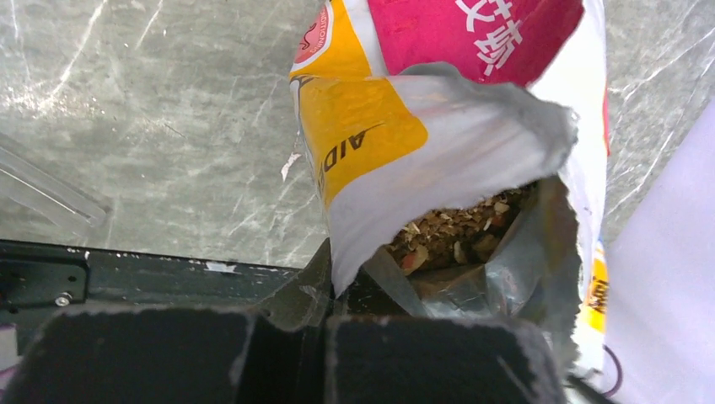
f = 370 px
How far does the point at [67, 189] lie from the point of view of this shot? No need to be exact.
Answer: ~307 millimeters
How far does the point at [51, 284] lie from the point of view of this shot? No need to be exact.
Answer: ~328 millimeters
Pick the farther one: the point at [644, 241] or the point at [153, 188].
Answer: the point at [644, 241]
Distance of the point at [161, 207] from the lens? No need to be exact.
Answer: ~341 millimeters
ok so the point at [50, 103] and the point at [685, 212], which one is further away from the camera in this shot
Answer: the point at [685, 212]
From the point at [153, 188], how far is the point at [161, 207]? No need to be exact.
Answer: ~21 millimeters
